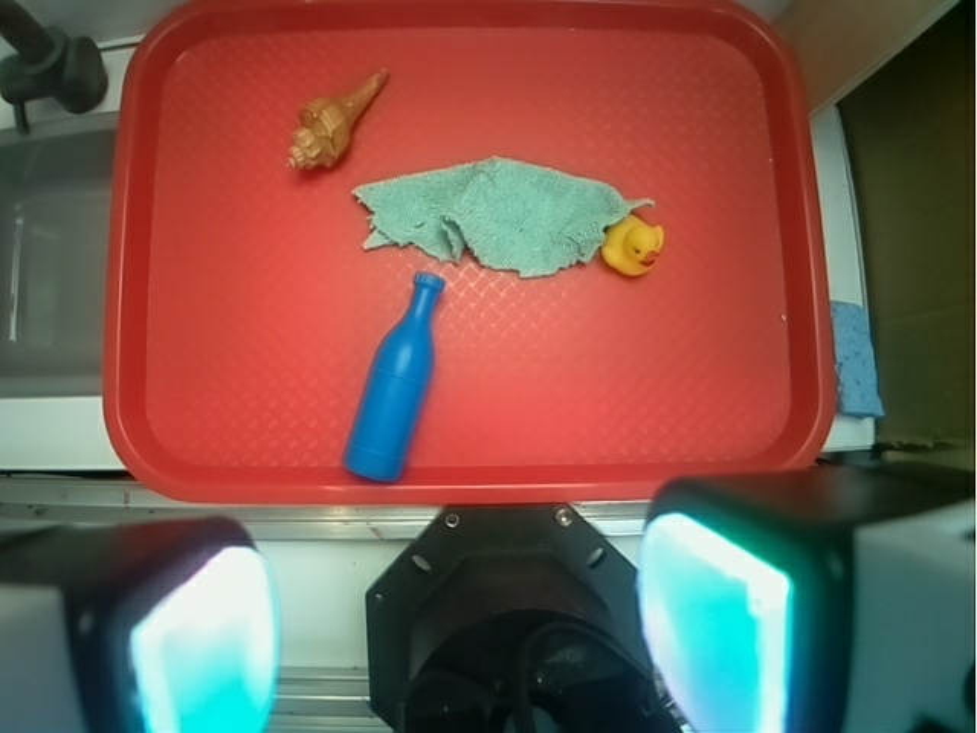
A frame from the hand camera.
Which way, left or right, would the brown seashell travel in the picture if someone kicked it straight away from the yellow duck?
left

If this photo were flipped left to right, would the yellow duck appear to the right or left of the brown seashell?
left

Trimming the image upward from its lower edge, which of the yellow duck or the brown seashell is the first to be trimmed off?
the yellow duck

